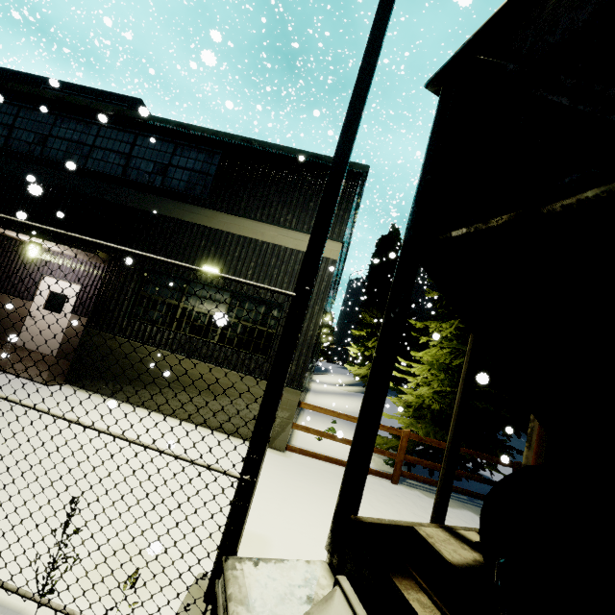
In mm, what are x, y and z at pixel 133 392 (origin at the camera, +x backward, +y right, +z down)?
(-7867, -4462, 2176)

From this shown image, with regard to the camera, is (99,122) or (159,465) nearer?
(159,465)

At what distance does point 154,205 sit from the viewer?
8.57 m

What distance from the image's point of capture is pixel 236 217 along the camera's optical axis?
8.40 m

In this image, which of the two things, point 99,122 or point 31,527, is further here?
point 99,122

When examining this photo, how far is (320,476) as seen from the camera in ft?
22.2

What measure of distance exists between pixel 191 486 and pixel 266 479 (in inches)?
59.1

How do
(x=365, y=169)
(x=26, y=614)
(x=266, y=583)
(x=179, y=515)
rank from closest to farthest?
1. (x=266, y=583)
2. (x=26, y=614)
3. (x=179, y=515)
4. (x=365, y=169)

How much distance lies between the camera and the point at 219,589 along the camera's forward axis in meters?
1.37

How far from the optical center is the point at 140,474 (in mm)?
4855

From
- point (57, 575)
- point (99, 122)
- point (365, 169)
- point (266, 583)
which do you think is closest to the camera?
point (266, 583)

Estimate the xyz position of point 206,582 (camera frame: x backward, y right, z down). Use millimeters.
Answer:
(-3152, -1039, 2822)

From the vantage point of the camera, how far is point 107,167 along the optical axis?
353 inches

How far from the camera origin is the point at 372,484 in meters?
7.13

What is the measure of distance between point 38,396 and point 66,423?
1603mm

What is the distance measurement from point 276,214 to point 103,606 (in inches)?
304

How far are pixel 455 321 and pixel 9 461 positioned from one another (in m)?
10.4

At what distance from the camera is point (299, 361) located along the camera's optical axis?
306 inches

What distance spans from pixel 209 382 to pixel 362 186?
7208 millimetres

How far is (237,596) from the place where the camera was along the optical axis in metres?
1.23

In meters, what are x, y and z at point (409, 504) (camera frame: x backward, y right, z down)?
(-6.65, 2.21, 4.25)

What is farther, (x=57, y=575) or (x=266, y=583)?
(x=57, y=575)

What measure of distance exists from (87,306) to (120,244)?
3383 mm
